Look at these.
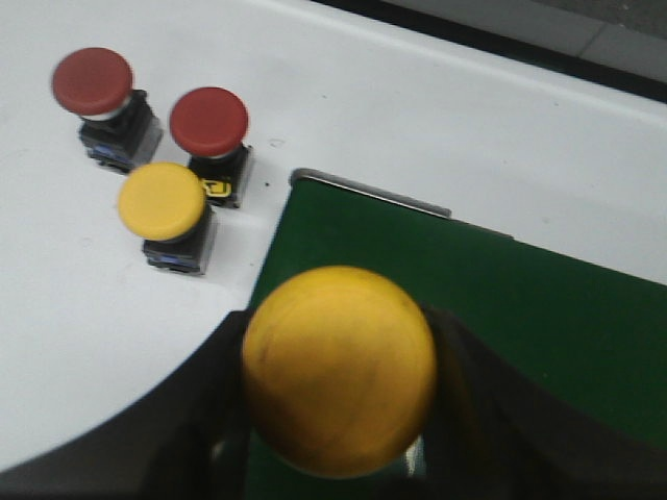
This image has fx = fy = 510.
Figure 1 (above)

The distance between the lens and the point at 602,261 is 32.5 centimetres.
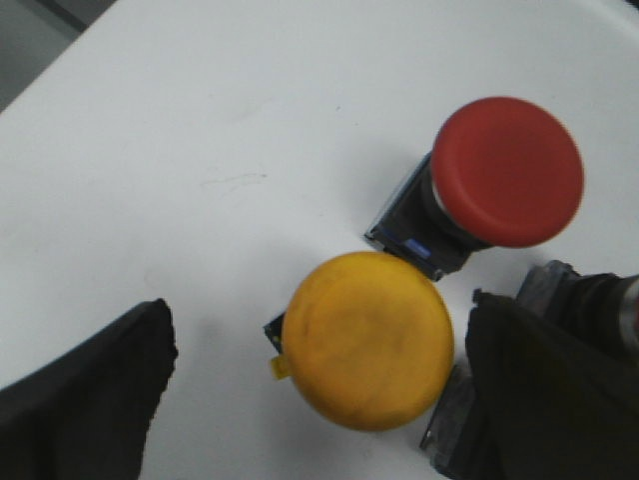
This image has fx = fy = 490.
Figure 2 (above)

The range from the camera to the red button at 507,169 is 11.9 centimetres.
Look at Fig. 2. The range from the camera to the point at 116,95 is 18.8 centimetres.
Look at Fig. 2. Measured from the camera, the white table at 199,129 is 18.9 centimetres away.
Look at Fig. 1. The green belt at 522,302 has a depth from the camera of 23.9 centimetres.
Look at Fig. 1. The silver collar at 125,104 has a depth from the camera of 26.2 centimetres.
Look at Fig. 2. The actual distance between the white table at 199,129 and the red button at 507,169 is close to 11.8 centimetres.
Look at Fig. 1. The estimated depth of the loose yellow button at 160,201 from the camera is 23.3 centimetres.
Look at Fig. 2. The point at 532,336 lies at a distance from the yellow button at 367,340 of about 3.3 centimetres.
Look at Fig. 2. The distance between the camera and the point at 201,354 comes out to 17.1 centimetres.
